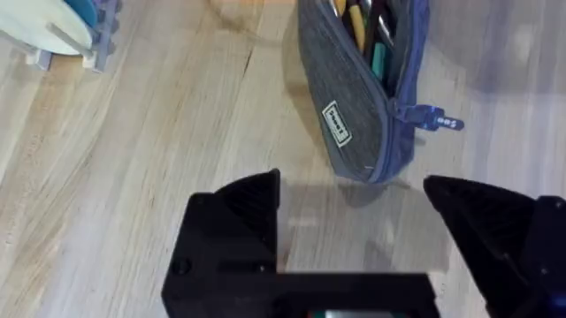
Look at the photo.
From where the picture was taken, the spot at <111, 226> is about 32.6cm away.
Relative to the camera, the spot at <355, 41> sits at a depth of 30.8cm.
The spot at <336, 193> is at a depth of 31.1cm.
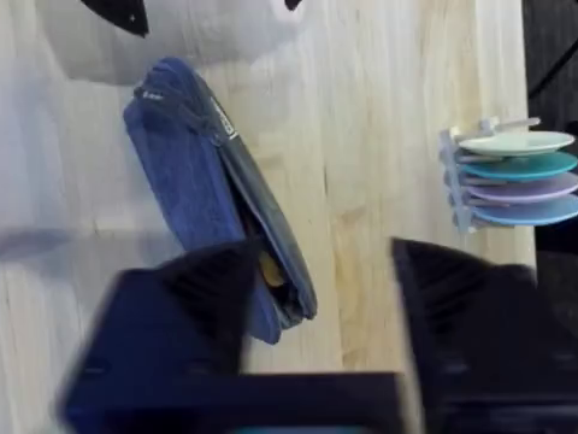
From where the picture was taken, the spot at <110, 99> is about 36.4cm away.
Relative to the camera, the spot at <39, 110> sits at a depth of 34.5cm.
The spot at <338, 134> is at a depth of 45.0cm.
